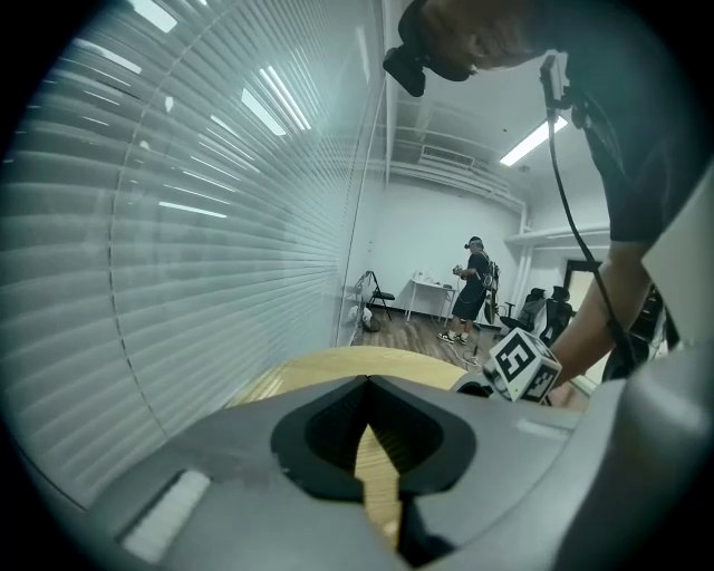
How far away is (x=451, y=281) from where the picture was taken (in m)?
3.170
